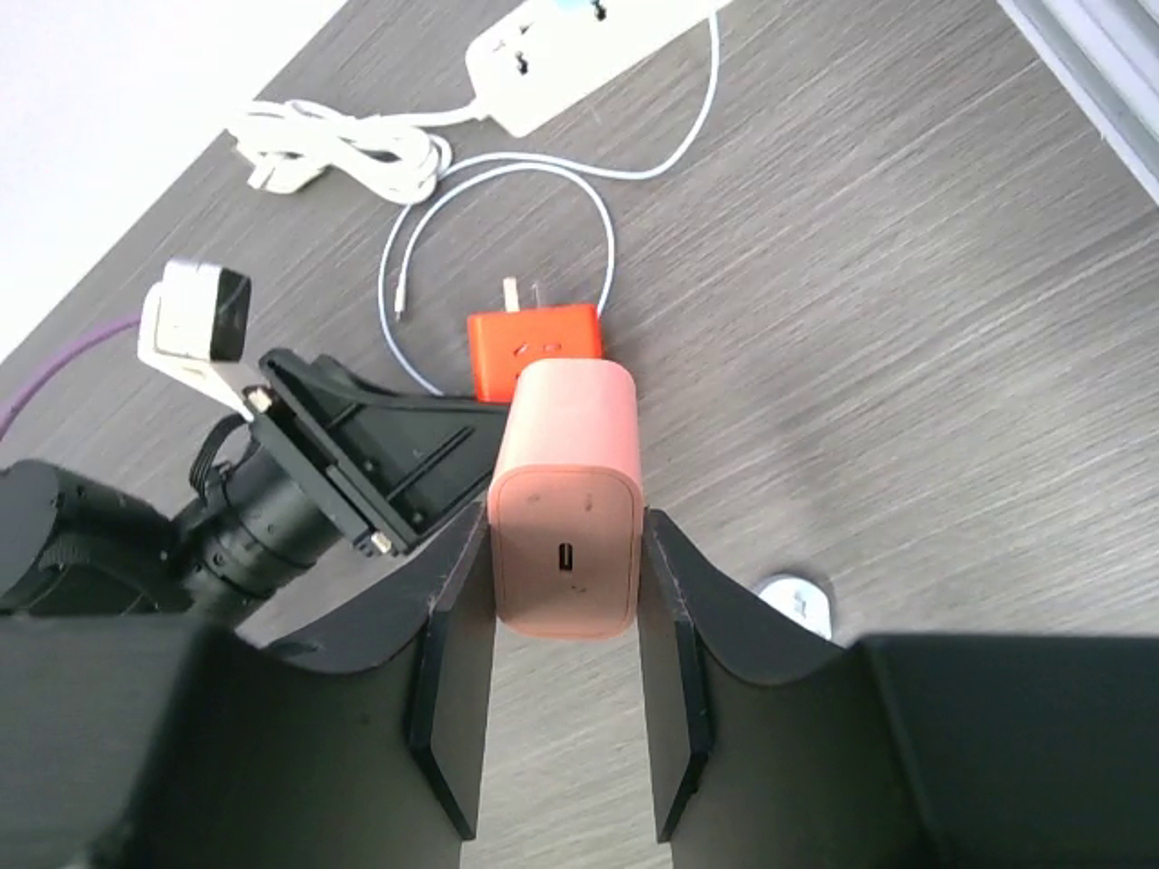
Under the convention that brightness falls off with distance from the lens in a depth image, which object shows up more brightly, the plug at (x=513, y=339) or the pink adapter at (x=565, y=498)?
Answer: the pink adapter
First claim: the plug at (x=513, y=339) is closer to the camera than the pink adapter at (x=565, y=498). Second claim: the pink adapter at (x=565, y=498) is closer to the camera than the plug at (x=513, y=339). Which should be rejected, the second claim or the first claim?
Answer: the first claim
